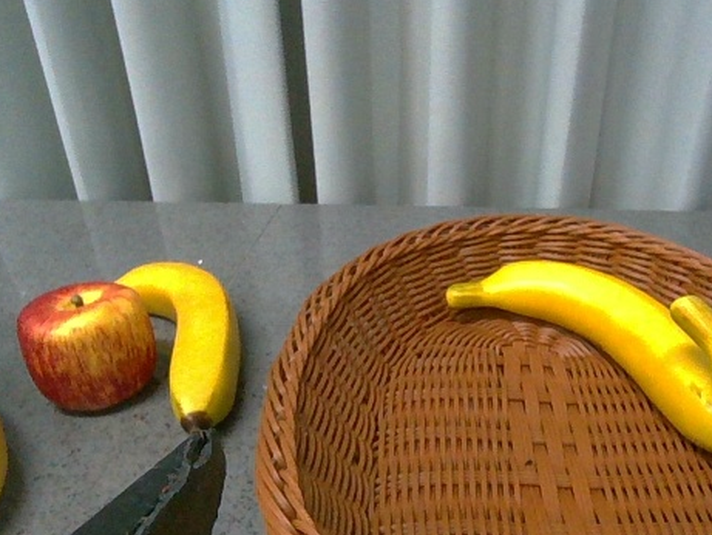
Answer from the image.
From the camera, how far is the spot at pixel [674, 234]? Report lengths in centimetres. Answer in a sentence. The spot at pixel [674, 234] is at a depth of 55.7 centimetres.
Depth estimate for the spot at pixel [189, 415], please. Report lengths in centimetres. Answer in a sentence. The z-distance from the camera to the spot at pixel [189, 415] is 31.7 centimetres.
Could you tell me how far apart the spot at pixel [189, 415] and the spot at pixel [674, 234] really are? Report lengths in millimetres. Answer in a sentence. A straight line from the spot at pixel [189, 415] to the spot at pixel [674, 234] would be 465 millimetres long.
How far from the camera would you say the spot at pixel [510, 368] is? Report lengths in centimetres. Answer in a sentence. In this image, the depth of the spot at pixel [510, 368] is roughly 35.7 centimetres.
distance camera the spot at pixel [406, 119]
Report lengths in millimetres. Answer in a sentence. Measured from the camera, the spot at pixel [406, 119] is 625 millimetres away.
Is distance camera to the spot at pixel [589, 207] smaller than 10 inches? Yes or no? No
